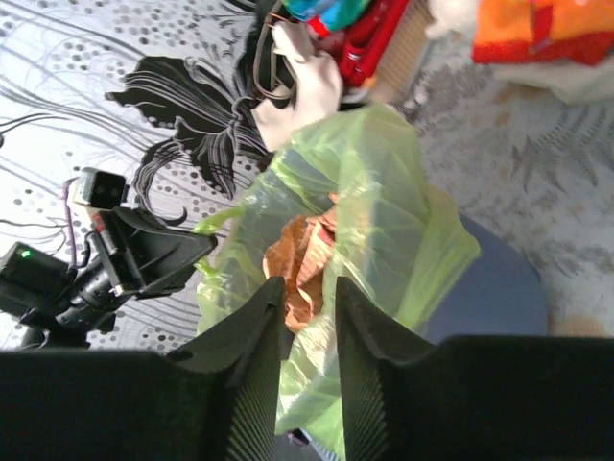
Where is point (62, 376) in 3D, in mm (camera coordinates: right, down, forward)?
(-22, 13, 33)

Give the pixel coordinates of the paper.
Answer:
(297, 250)

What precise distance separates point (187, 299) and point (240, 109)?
0.465 metres

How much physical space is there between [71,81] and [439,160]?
69.4 centimetres

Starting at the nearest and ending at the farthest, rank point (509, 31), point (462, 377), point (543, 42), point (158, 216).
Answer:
point (462, 377) → point (543, 42) → point (509, 31) → point (158, 216)

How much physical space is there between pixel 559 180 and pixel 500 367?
463 millimetres

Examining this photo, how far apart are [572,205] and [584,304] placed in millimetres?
106

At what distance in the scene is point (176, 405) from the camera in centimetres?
4.2

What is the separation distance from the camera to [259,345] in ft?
0.271

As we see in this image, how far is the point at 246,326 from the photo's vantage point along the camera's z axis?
0.092 m

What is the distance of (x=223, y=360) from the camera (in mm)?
67

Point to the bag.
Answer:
(384,192)

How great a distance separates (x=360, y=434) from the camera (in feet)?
0.253

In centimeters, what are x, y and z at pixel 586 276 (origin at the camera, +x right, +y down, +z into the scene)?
(27.2, 3.9, 36.0)

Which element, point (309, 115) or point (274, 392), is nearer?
point (274, 392)

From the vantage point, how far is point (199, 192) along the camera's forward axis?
0.858 meters

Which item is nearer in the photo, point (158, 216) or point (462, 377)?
point (462, 377)

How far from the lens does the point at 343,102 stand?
672 mm

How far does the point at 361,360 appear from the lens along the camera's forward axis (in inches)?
2.74
